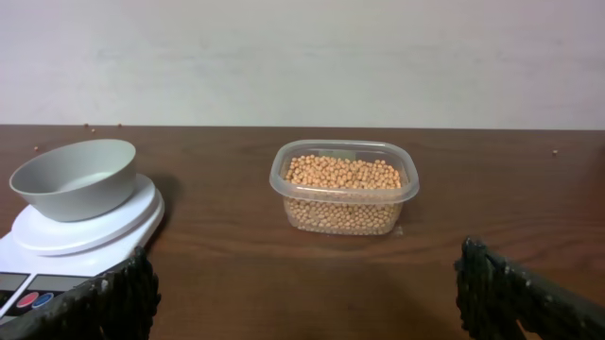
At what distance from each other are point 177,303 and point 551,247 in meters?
0.391

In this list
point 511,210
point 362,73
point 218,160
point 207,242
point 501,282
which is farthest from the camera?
point 362,73

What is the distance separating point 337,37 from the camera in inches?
21.06

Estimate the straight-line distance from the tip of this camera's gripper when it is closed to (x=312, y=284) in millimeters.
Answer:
217

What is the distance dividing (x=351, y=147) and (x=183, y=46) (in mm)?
380

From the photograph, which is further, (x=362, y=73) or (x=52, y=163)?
(x=362, y=73)

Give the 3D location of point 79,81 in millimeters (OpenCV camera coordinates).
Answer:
(-442, -174, 610)

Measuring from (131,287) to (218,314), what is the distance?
21.3 cm

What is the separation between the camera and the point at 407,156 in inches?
14.00

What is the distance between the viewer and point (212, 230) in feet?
1.196

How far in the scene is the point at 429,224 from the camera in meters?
0.367

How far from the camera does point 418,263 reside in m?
0.315

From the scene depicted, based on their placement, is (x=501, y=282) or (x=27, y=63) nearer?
(x=501, y=282)

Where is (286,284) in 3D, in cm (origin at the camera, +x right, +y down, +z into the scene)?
(-1.2, 11.3, 29.7)

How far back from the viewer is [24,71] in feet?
1.990

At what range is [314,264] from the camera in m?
0.317

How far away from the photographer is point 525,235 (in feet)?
1.134

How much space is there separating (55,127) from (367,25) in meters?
0.675

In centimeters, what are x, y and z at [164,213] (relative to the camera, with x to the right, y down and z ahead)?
(-17.5, 5.9, 39.5)

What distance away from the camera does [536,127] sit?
59.2 centimetres

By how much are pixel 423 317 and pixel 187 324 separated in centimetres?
20.4

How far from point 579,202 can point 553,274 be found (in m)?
0.161

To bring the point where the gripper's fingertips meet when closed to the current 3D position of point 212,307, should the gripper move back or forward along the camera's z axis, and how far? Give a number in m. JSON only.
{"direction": "forward", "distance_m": 0.183}

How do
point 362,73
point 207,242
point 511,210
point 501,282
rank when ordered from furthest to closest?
point 362,73 > point 511,210 > point 207,242 > point 501,282

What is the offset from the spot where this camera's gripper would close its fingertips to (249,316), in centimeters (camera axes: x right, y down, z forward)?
(-4.4, 9.6, 17.4)

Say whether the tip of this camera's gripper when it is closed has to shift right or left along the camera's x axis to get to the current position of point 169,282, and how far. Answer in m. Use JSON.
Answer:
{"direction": "left", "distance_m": 0.128}

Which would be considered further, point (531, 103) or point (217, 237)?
point (531, 103)
